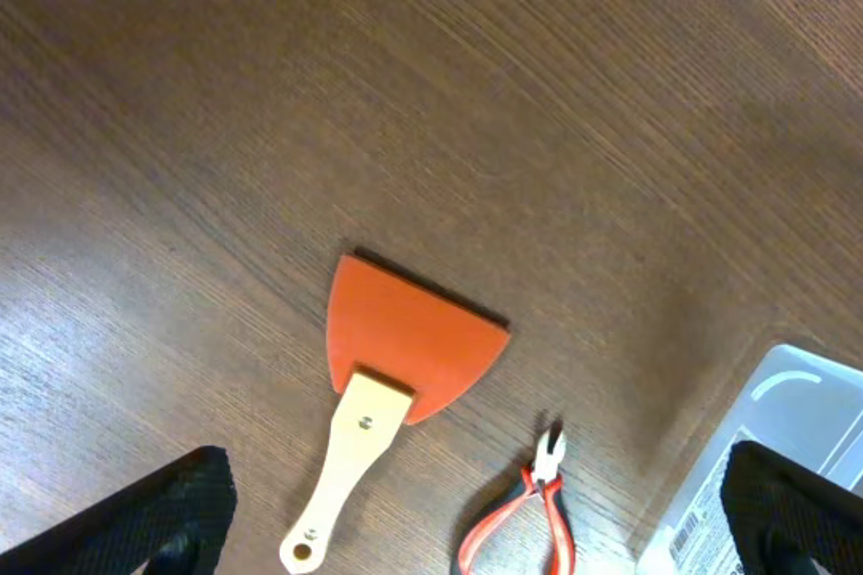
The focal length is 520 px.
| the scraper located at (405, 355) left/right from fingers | Left: 4.1 cm |
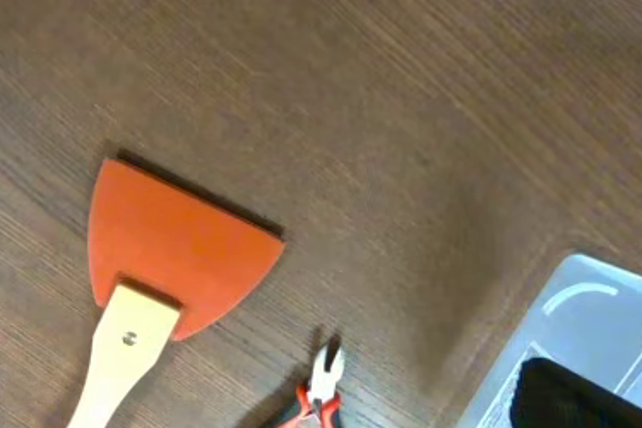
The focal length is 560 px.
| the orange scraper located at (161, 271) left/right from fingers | Left: 4.6 cm |
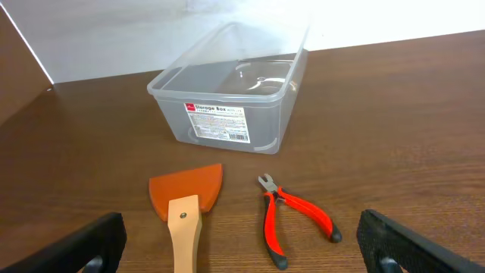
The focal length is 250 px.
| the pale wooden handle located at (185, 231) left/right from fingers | Left: 5.9 cm |
